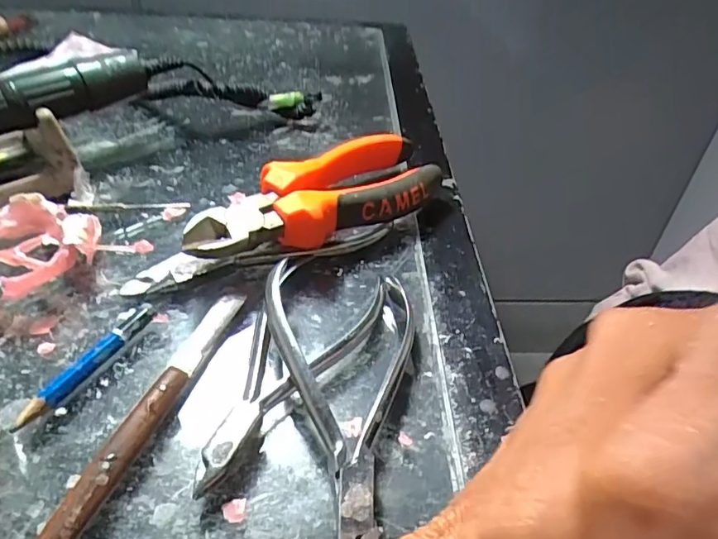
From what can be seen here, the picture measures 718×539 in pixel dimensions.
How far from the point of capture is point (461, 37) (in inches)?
17.61

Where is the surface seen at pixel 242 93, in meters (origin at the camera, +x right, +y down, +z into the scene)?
(-0.077, -0.117, 0.365)

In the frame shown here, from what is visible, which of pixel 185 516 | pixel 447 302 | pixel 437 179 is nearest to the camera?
pixel 185 516

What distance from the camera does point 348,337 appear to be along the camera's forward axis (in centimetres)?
22.4

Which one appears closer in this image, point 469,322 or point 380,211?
point 469,322

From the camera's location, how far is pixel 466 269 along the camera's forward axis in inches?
11.11

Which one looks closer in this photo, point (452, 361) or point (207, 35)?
point (452, 361)

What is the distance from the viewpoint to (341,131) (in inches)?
14.82

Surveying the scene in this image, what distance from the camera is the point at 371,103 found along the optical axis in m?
0.432

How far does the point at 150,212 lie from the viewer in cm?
29.4

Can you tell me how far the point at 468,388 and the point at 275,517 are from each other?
91mm

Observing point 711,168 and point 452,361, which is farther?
point 711,168

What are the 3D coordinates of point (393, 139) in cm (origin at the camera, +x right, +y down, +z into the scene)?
(2.0, -7.7, 32.4)

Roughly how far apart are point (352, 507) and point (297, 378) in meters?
0.050

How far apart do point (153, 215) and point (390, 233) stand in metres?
0.126

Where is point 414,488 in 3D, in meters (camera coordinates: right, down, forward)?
(0.019, 0.076, 0.190)

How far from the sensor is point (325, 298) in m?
0.257

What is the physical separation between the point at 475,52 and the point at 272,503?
43.9 centimetres

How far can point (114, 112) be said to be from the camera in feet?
1.240

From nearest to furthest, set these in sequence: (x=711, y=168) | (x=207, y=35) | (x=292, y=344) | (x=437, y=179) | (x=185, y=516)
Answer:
(x=185, y=516) → (x=292, y=344) → (x=437, y=179) → (x=207, y=35) → (x=711, y=168)

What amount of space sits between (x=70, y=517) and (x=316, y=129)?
0.280 meters

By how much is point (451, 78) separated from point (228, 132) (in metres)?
0.226

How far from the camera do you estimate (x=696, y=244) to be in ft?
1.043
